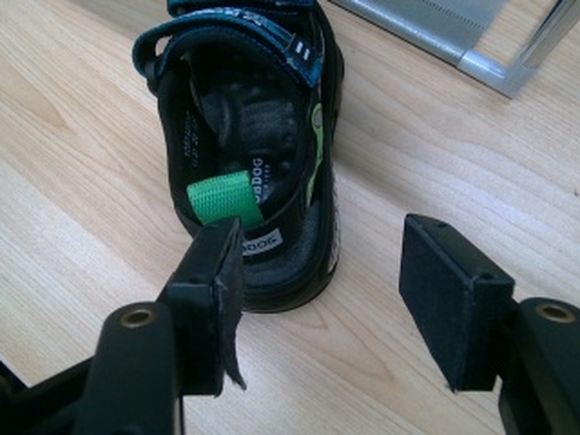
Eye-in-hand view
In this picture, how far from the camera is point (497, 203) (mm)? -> 204mm
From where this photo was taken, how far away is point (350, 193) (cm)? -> 21.3cm
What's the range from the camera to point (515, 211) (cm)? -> 20.3cm
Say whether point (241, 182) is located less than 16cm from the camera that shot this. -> yes
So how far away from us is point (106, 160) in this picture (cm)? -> 23.1cm
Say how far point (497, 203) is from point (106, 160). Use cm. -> 22.0cm
